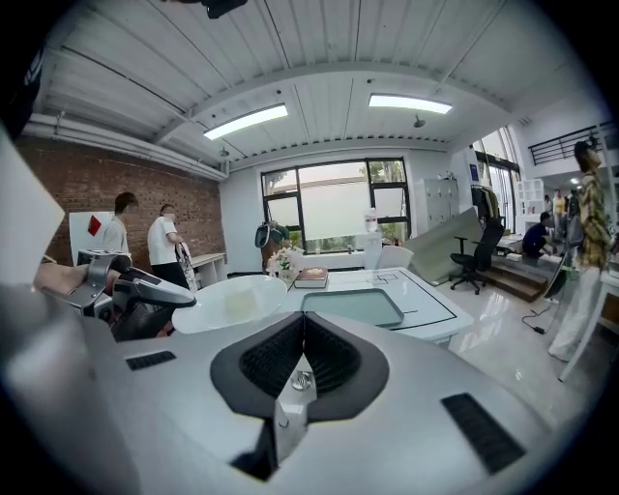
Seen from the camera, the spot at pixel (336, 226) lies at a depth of 341 cm.
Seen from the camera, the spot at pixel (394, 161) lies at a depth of 298 cm.
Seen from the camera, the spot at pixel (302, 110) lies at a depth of 179 cm.
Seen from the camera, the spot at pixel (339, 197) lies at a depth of 331 cm.
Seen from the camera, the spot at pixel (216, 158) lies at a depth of 282 cm.
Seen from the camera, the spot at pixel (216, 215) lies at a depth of 332 cm.
